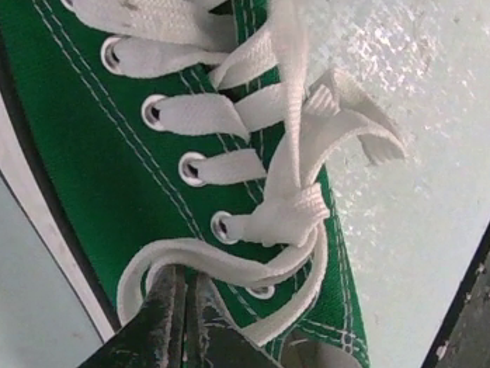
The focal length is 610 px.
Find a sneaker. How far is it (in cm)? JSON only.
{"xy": [122, 41], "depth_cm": 14.2}
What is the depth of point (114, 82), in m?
0.147
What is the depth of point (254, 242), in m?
0.151
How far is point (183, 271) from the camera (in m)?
0.141
